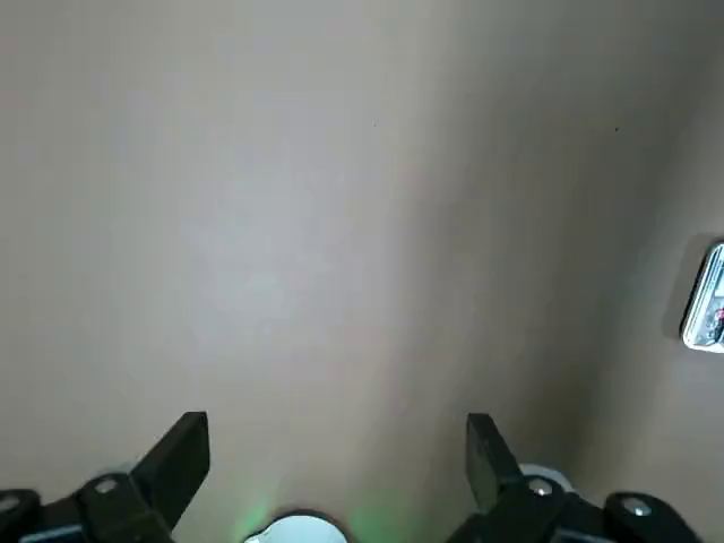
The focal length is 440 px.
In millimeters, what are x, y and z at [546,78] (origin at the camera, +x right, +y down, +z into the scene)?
(221, -241, 527)

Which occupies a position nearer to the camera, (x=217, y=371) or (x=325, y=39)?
(x=325, y=39)

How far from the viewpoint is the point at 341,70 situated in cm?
52.6

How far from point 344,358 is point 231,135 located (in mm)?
330

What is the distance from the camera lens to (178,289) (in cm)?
59.5

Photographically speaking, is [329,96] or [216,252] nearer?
[329,96]

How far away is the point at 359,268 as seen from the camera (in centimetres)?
58.7

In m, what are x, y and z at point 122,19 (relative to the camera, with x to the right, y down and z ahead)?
(-0.284, -0.304, 0.512)

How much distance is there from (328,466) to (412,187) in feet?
1.41

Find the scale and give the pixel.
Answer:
(708, 313)

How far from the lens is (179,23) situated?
1.683 ft

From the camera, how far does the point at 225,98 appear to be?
53.4cm

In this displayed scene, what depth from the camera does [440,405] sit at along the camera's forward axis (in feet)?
2.09

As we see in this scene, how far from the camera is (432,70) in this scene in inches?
20.69

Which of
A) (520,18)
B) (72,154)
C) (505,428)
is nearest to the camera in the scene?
(520,18)

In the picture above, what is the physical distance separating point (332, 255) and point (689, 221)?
0.47 metres

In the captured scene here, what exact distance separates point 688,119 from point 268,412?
0.68 meters

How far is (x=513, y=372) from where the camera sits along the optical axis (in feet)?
2.04
